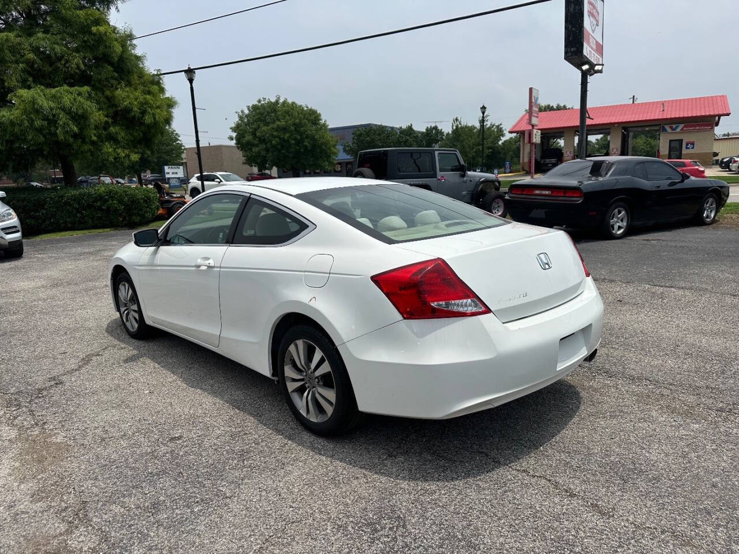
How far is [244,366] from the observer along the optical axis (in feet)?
13.5

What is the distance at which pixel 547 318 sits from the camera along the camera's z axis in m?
2.97

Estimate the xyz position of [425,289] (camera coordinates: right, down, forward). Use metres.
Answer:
(0.27, 0.06, 2.67)

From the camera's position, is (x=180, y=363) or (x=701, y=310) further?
(x=701, y=310)

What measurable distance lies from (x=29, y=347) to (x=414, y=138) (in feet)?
236

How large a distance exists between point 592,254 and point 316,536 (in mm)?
7665

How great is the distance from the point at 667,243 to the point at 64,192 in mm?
16012

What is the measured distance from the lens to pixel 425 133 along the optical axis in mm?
74750

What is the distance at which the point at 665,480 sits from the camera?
2.67 metres

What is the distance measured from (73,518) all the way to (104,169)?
21746mm

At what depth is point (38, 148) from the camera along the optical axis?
53.1ft

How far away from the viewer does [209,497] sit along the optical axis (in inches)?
106

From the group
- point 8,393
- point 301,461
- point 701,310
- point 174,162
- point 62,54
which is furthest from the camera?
point 174,162

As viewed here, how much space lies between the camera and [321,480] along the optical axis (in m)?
2.79

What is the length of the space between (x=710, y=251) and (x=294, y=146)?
50.1m

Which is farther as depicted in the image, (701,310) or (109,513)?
(701,310)

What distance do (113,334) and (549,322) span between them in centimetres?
446

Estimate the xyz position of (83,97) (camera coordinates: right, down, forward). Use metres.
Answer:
(-8.40, -5.27, 16.17)

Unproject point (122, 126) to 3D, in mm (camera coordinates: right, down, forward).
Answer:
(-8064, -4933, 17984)

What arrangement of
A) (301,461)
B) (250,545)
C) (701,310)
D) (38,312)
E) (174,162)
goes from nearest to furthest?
1. (250,545)
2. (301,461)
3. (701,310)
4. (38,312)
5. (174,162)

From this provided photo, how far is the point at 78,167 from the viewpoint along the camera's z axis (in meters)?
18.9

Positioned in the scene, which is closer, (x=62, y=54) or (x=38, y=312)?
(x=38, y=312)

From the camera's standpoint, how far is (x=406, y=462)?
2.93 m
